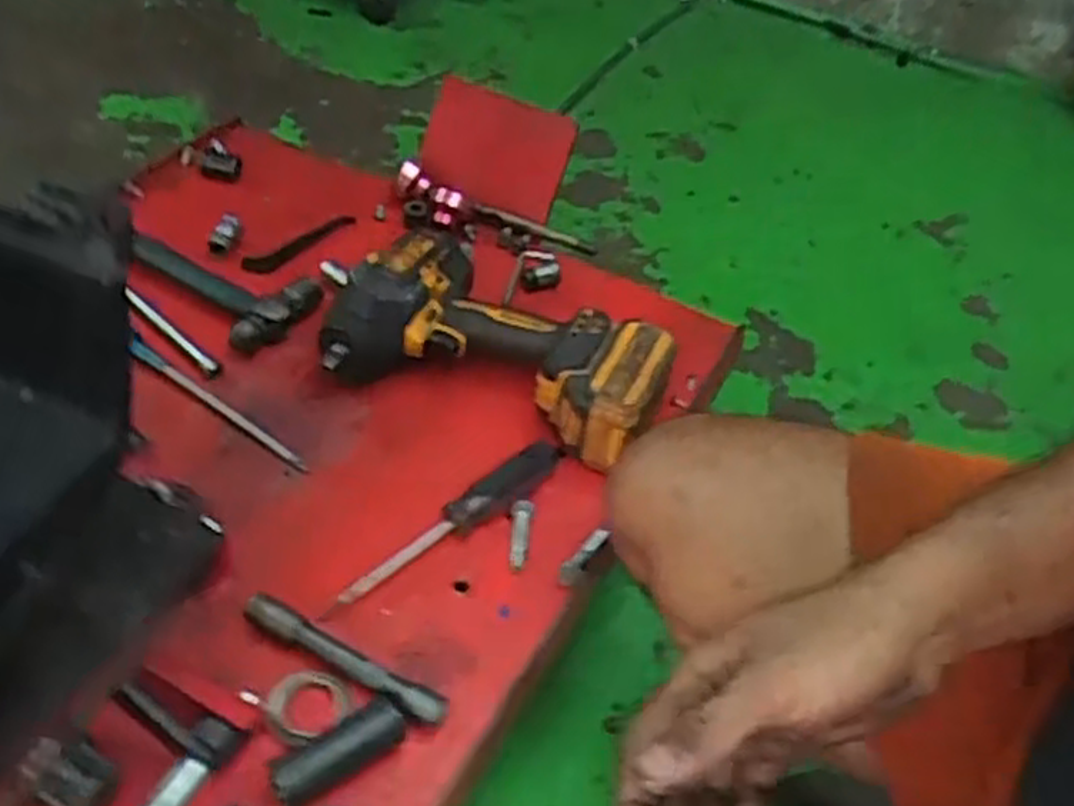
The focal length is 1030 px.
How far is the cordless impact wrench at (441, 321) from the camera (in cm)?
84.7
